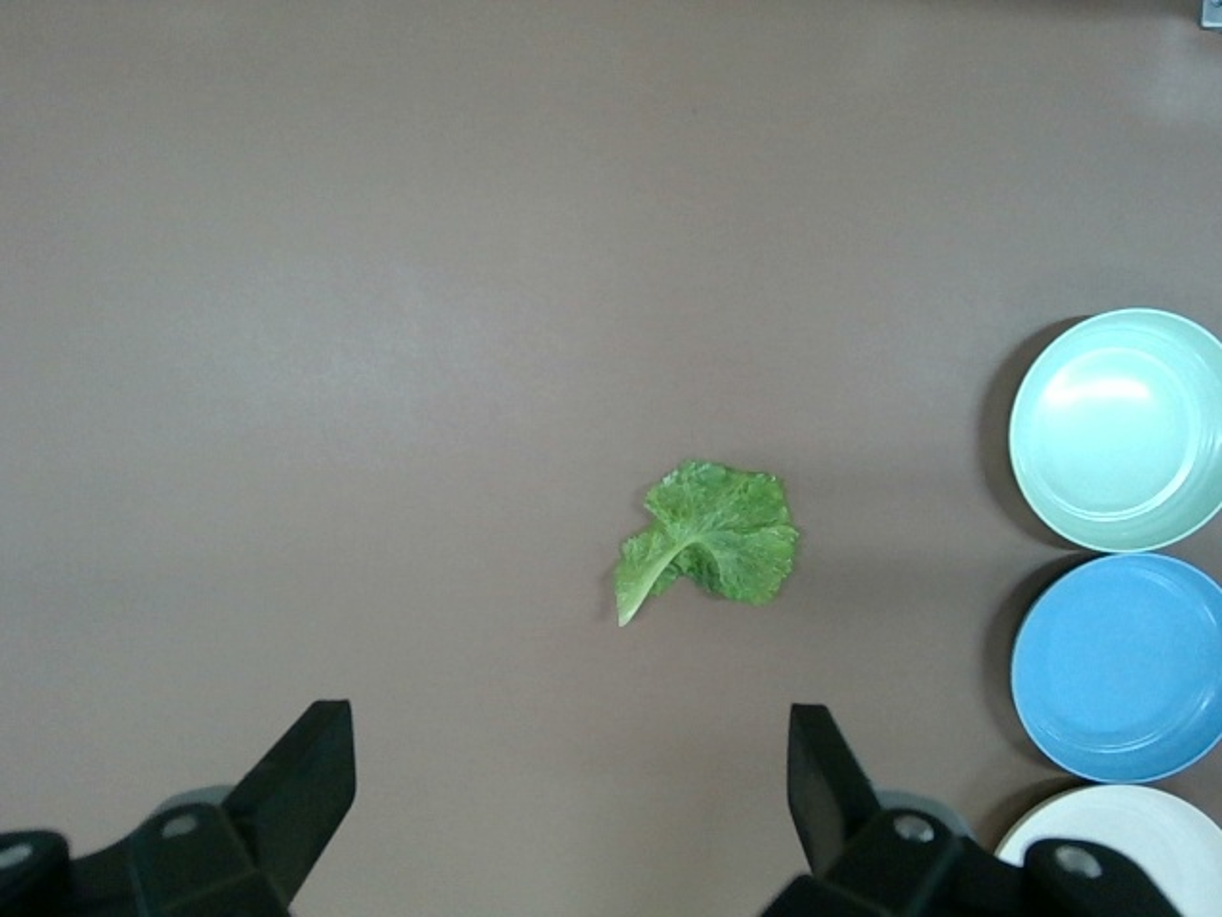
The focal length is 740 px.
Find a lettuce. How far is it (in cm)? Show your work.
Pixel: (722, 533)
Opposite edges: (621, 548), (789, 523)
Apparent span = √((789 - 621)² + (548 - 523)²) = 170 px
True span ≈ 14.0 cm
Distance from the camera = focal length · true span / apparent span = 740 · 14.0 / 170 = 60.9 cm
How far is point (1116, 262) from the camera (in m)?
0.609
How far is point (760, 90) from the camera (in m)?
0.596
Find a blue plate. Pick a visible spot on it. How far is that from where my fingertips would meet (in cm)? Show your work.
Where the fingertips would meet: at (570, 746), depth ≈ 16.4 cm
Blue plate: at (1117, 648), depth ≈ 62.9 cm
Ahead = object depth - fingertip depth = 62.9 - 16.4 = 46.5 cm
Right of the fingertips ≈ 44.0 cm
Down from the fingertips ≈ 9.4 cm
Total distance = √(ahead² + right² + down²) = √(46.5² + 44.0² + 9.4²) = 64.7 cm
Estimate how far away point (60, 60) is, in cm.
58.9
